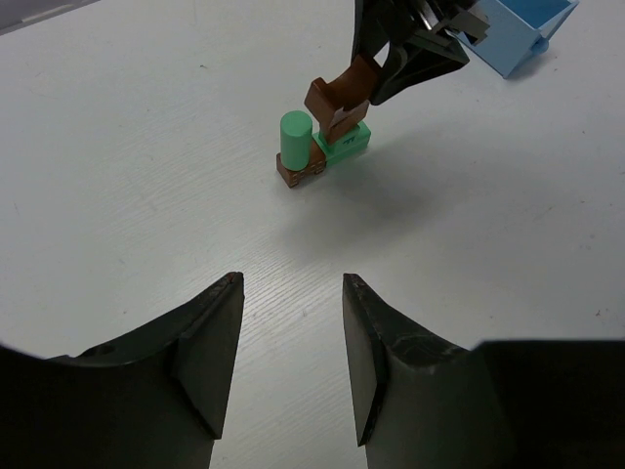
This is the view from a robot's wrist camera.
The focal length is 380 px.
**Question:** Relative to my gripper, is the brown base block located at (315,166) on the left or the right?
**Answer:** Right.

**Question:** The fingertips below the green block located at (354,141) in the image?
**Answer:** Yes.

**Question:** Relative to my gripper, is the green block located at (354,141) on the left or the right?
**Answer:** Right.

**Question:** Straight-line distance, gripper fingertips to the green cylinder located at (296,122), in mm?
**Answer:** 229 mm.

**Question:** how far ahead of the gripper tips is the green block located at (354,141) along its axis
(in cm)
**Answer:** 25.2 cm.

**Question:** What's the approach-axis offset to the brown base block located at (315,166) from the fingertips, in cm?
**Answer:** 23.6 cm.

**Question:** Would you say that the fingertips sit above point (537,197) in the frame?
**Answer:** No.

